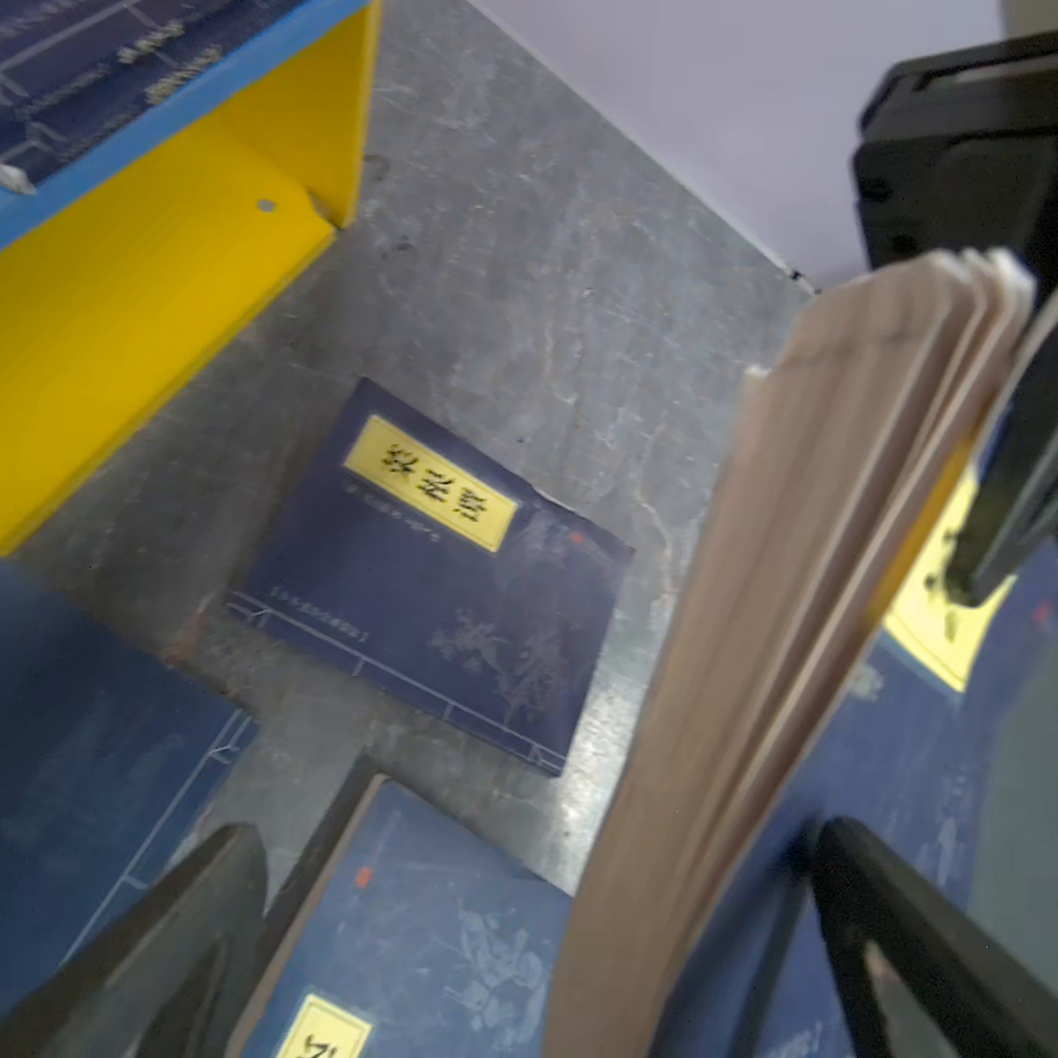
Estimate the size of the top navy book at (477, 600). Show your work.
Real size ≈ 18.9 cm
Edges: (294, 491), (593, 670)
Size in the image = sqrt((593 - 294)^2 + (670 - 491)^2) = 348 px
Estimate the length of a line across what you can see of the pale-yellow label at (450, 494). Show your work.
Real size ≈ 9.6 cm
Edges: (357, 438), (507, 529)
Size in the image = sqrt((507 - 357)^2 + (529 - 438)^2) = 175 px
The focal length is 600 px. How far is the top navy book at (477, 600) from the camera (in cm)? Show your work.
Distance = focal length * real size / size in the image = 600 * 18.9 / 348 = 32.6 cm
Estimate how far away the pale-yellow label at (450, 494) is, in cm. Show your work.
Distance = focal length * real size / size in the image = 600 * 9.6 / 175 = 32.9 cm
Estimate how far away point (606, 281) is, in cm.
46.5
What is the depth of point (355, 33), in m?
0.29
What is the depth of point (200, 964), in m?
0.08
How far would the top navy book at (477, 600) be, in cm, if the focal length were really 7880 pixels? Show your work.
Distance = focal length * real size / size in the image = 7880 * 18.9 / 348 = 428.0 cm
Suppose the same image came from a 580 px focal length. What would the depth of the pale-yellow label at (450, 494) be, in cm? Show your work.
Distance = focal length * real size / size in the image = 580 * 9.6 / 175 = 31.8 cm
